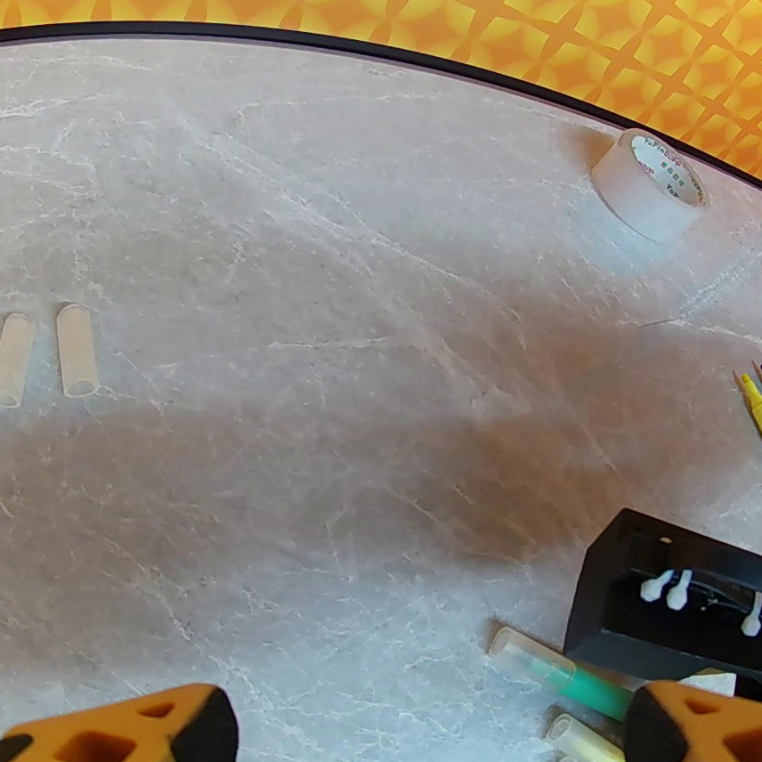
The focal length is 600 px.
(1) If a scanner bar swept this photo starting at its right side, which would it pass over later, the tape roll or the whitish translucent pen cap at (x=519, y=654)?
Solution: the whitish translucent pen cap
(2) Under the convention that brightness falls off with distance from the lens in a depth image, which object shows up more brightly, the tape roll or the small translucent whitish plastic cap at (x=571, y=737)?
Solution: the small translucent whitish plastic cap
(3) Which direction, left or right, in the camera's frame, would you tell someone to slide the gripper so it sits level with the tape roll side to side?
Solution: right
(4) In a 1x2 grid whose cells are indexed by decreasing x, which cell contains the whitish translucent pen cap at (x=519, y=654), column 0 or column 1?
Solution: column 0
